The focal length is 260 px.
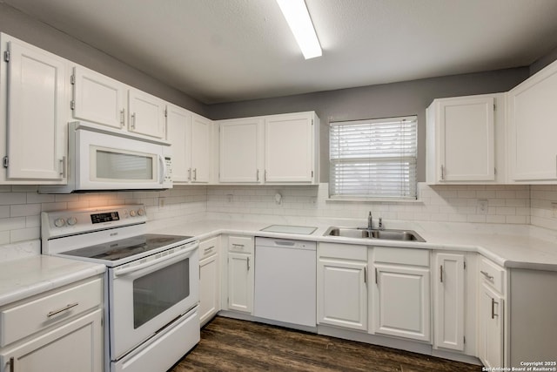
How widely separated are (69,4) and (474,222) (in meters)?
3.57

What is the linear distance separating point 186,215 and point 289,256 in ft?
4.66

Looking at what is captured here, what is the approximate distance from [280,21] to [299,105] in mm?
1345

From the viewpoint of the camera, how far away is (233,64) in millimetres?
2330

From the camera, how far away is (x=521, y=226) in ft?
7.61

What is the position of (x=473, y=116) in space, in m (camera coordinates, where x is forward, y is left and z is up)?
(2.19, -1.65, 0.59)

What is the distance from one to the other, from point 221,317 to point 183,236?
3.42 feet

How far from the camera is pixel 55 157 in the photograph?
1.52 metres

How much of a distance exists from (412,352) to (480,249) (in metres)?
1.01

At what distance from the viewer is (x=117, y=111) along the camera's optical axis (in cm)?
190

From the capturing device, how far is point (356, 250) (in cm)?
219

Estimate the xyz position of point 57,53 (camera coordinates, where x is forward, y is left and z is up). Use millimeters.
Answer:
(1809, 1553, 928)

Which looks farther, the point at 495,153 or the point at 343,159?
the point at 343,159

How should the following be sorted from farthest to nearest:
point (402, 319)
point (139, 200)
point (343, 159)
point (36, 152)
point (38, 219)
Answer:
point (343, 159)
point (139, 200)
point (402, 319)
point (38, 219)
point (36, 152)

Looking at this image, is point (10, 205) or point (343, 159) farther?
point (343, 159)

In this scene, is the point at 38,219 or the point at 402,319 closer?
the point at 38,219

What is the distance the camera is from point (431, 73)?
8.14ft

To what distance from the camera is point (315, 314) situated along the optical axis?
2.32 metres

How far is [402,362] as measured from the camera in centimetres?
198

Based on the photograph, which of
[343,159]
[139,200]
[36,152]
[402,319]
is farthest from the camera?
[343,159]

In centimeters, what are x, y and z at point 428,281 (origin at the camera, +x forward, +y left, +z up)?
(202, -118, -75)

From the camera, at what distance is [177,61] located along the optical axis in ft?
7.49

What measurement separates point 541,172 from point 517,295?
2.72ft
